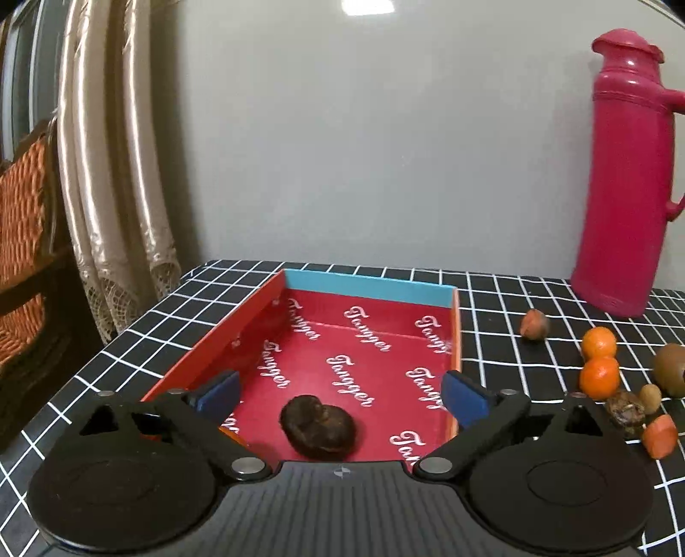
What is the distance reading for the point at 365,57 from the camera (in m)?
0.361

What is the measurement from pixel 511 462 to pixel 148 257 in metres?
0.601

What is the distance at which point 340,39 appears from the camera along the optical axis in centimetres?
35.4

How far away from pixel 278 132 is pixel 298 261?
21.5 cm

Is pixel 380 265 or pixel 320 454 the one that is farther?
pixel 380 265

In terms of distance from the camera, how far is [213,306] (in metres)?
0.370

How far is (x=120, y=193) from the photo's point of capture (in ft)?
1.449

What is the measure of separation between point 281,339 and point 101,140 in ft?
1.504

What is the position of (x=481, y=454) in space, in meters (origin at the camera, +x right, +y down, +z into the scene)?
(0.033, 0.038, 0.064)

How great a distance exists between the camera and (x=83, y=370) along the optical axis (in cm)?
25.1

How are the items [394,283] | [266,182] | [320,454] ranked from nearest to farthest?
[320,454], [394,283], [266,182]

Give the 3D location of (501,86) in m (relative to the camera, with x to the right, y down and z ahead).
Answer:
(0.218, -0.285, 0.330)

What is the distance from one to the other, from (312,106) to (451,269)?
32.0 cm

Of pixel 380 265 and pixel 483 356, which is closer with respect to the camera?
pixel 483 356

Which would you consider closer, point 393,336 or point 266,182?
point 393,336

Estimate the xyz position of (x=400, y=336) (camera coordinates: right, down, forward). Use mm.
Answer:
(55, 39, 298)

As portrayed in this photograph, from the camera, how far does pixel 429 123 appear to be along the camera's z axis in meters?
0.384

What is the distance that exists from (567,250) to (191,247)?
26.31 inches

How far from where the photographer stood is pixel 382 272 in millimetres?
436

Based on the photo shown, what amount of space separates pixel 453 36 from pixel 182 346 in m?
0.519

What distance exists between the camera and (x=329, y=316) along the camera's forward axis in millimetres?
317

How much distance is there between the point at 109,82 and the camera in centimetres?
34.6

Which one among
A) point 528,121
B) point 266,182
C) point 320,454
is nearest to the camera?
point 320,454
